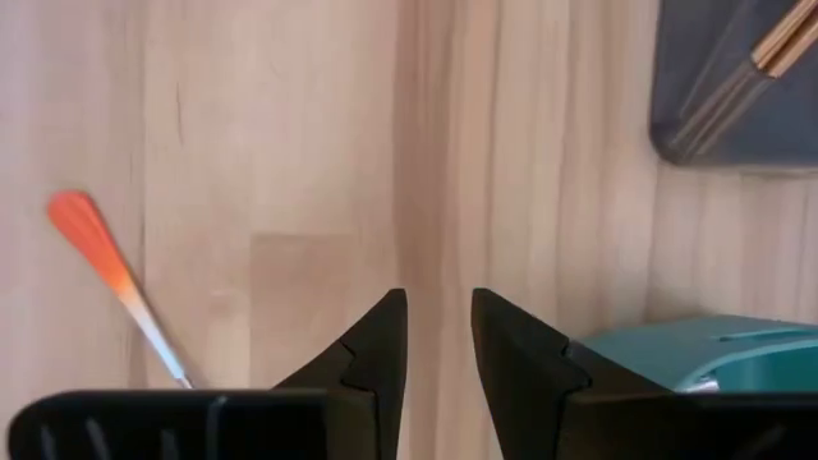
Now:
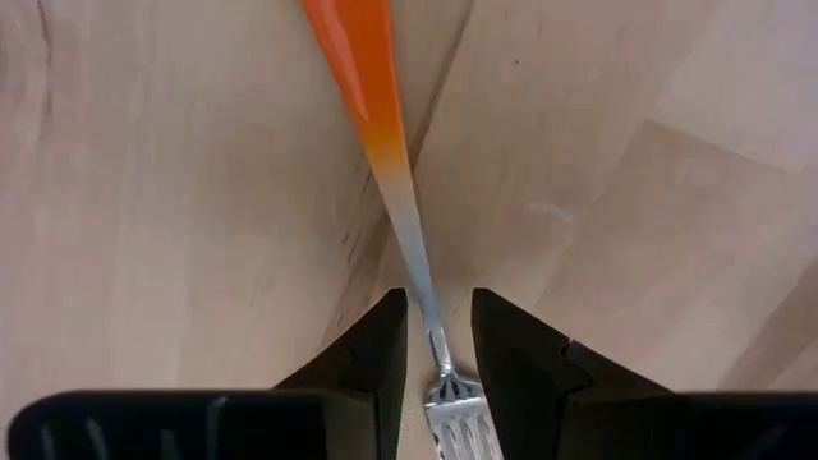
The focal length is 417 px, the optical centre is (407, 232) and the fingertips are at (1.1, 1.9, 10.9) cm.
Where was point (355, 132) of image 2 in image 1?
[99, 275]
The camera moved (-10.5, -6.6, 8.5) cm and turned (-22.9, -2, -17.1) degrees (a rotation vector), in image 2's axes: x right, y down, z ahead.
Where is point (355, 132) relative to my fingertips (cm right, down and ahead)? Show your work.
In image 1: (99, 275)
Lens distortion: small
Corrected for the turn = (99, 275) rotated by (22.9, 2, 17.1) degrees = (123, 9)
Disparity in x = 123 - 355 = -232 px
Pixels from centre = 123 - 407 = -284 px
Depth = (focal length * move right - pixels from centre * move ahead) / disparity = (417 * (-10.5) - (-284) * 8.5) / (-232) = (-4378.5 - (-2414)) / (-232) = -1964.5 / (-232) = 8.5 cm
Right of the camera = (x - centre x) * depth / focal length = (355 - 407) * 8.5 / 417 = -1.1 cm
Down from the camera = (y - centre y) * depth / focal length = (132 - 232) * 8.5 / 417 = -2.0 cm
From the fingertips = (right, down, depth) - fingertips = (-1.1, -2.0, 8.5) - (1.1, 1.9, 10.9) = (-2.2, -3.9, -2.4) cm
Between the fingers? no
